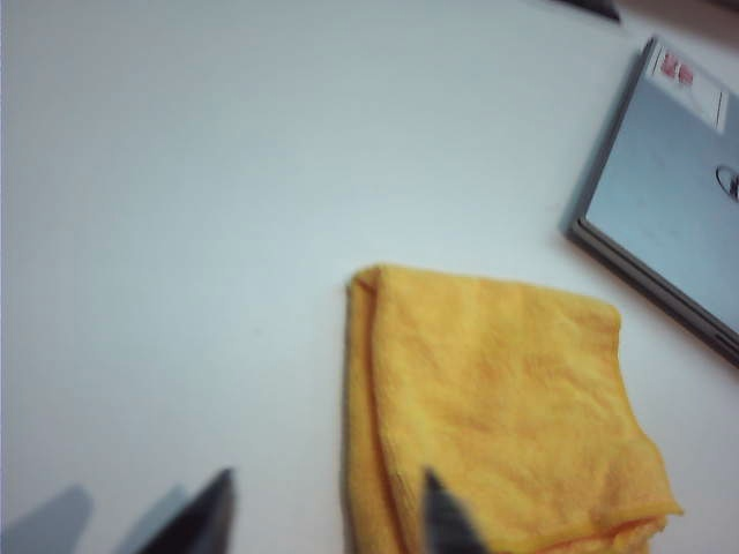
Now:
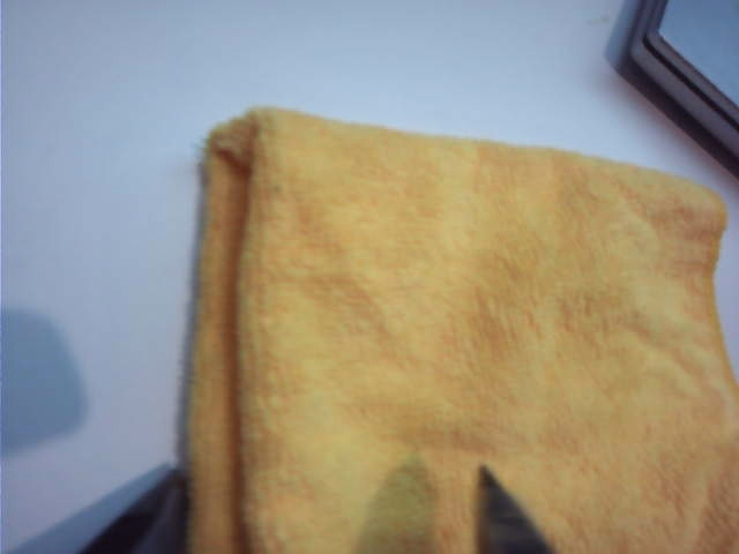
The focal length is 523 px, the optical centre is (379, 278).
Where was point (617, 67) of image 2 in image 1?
[566, 235]
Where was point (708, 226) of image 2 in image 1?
[610, 325]
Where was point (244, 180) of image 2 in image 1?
[371, 295]
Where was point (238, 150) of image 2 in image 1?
[368, 281]
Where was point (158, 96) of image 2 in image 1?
[328, 254]
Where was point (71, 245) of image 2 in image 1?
[296, 320]
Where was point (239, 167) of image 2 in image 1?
[369, 289]
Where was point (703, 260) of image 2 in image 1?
[609, 344]
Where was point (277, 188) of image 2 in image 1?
[389, 298]
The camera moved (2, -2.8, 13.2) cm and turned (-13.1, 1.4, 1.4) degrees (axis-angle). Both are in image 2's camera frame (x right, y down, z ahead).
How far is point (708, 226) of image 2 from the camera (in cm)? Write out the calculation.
Same point in image 1: (610, 325)
Lens distortion: small
With the camera's turn undone = (610, 325) rotated by (13.1, -1.4, -1.4) degrees = (596, 199)
Shift in x = 596 - 708 = -112 px
Pixels from centre = 596 - 379 = 217 px
Depth = (focal length · move right - pixels from centre · move ahead) / shift = (523 · 2 - 217 · 13.2) / (-112) = (1046 - 2864.4) / (-112) = -1818.4 / (-112) = 16.2 cm
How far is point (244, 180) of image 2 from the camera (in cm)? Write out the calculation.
Same point in image 1: (371, 295)
Lens distortion: small
With the camera's turn undone = (371, 295) rotated by (13.1, -1.4, -1.4) degrees = (357, 174)
Shift in x = 357 - 244 = 113 px
Pixels from centre = 357 - 379 = -22 px
Depth = (focal length · move right - pixels from centre · move ahead) / shift = (523 · 2 - (-22) · 13.2) / 113 = (1046 - (-290.4)) / 113 = 1336.4 / 113 = 11.8 cm
